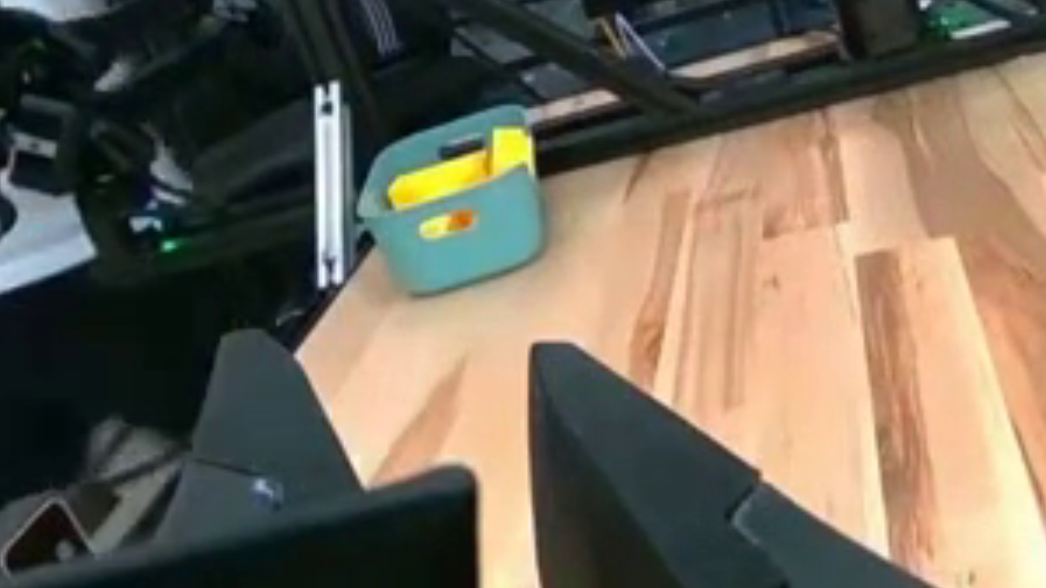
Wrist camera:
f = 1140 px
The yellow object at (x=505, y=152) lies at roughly 69.3 centimeters from the camera.
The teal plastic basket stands 5.5 centimeters high.
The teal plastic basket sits 64.8 centimeters from the camera.
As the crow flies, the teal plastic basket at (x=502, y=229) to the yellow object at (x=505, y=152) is 6.4 centimeters.
